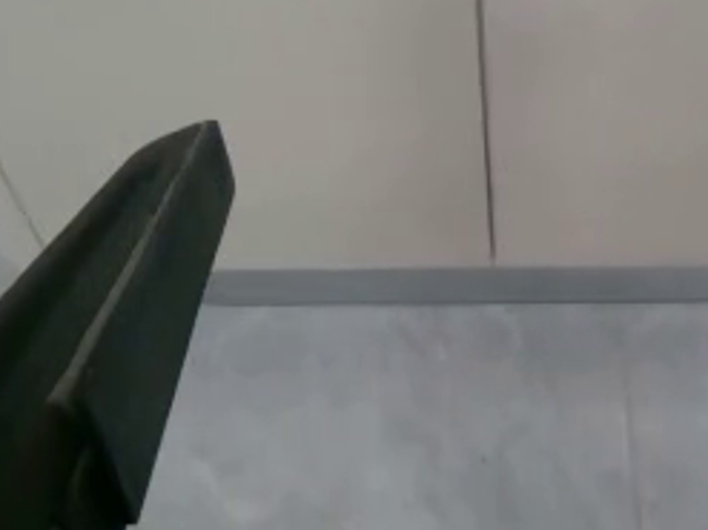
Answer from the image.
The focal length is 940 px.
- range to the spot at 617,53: 0.606 m
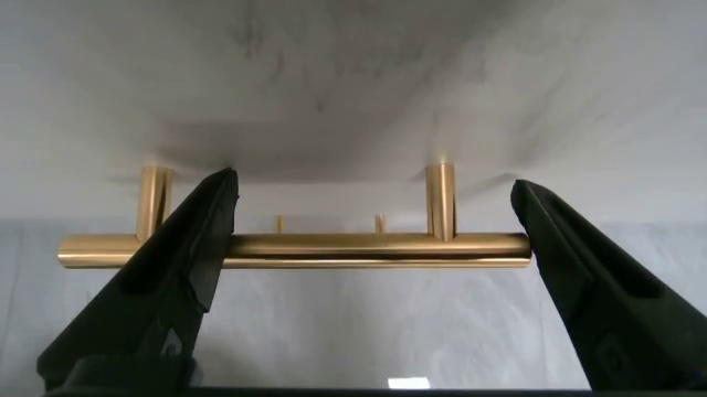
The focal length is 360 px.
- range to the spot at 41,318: 0.501 m
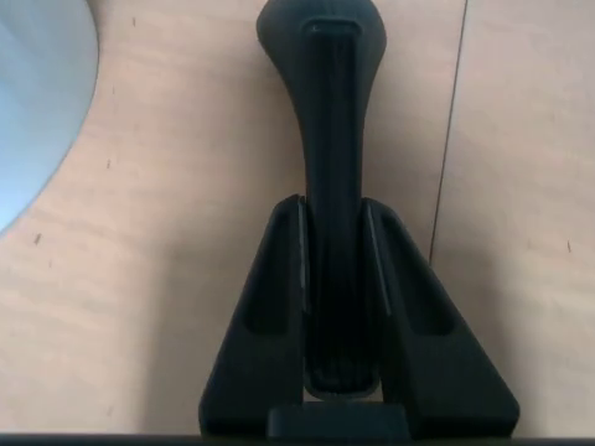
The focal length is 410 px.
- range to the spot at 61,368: 0.125 m
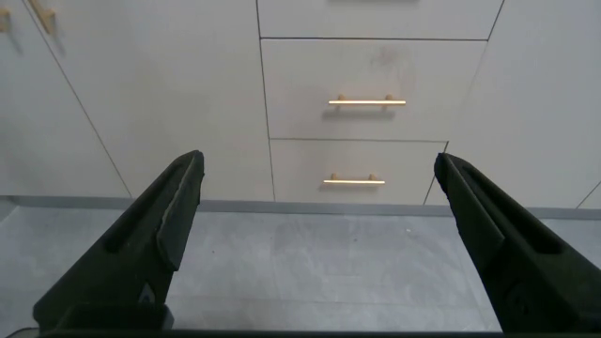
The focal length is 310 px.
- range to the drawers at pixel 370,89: 0.584 m
